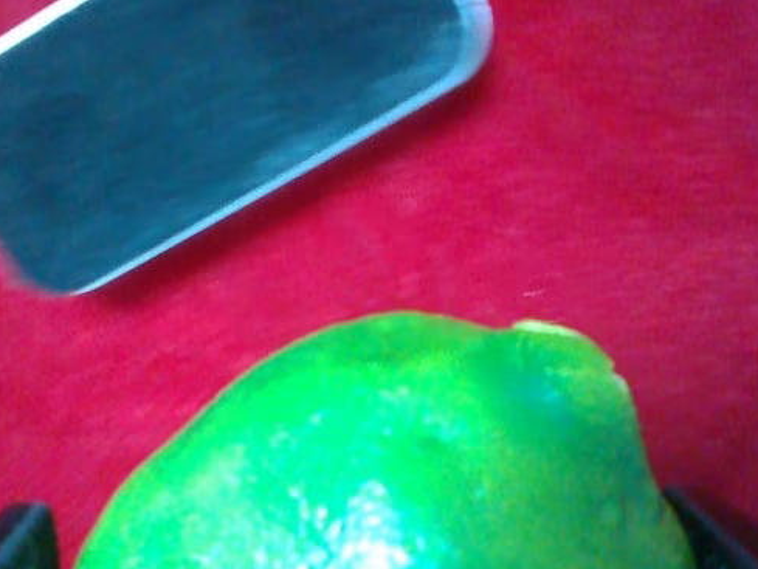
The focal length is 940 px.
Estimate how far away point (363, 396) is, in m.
0.086
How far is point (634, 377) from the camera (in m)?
0.262
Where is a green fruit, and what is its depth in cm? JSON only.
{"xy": [416, 507], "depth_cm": 7.7}
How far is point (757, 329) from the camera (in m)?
0.257
